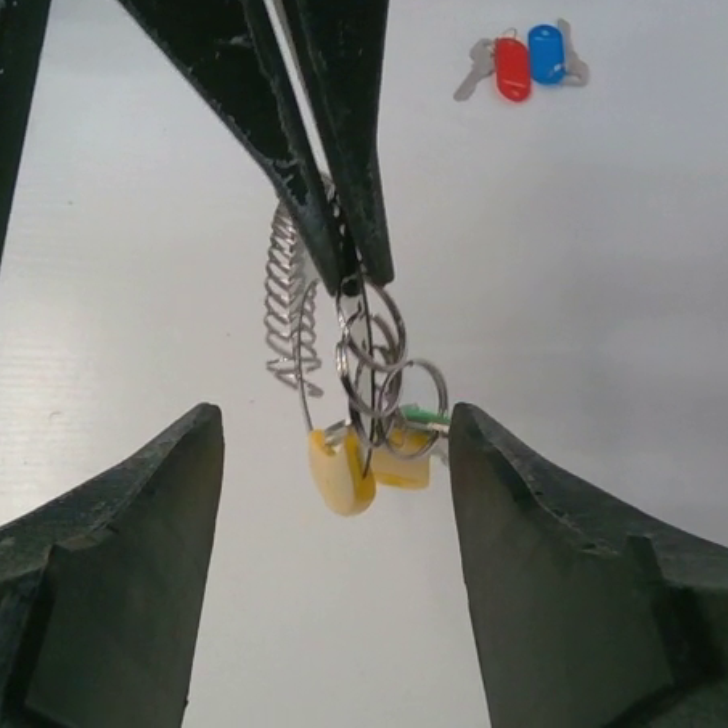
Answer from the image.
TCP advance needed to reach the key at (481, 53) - 0.330 meters
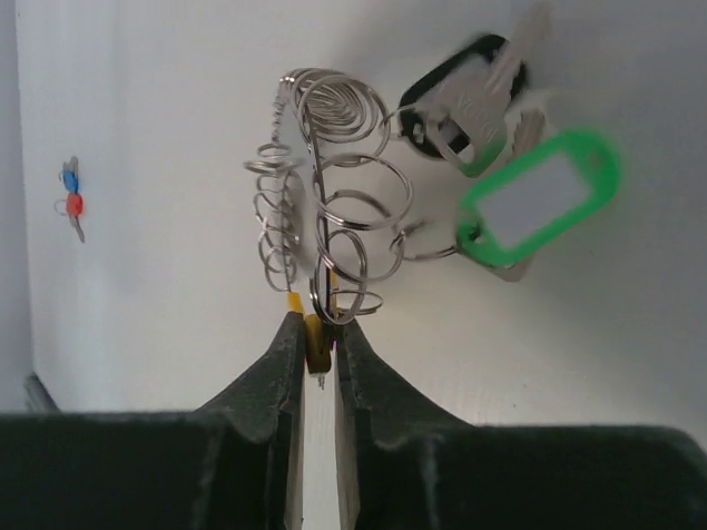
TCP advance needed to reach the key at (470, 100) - 0.047 meters
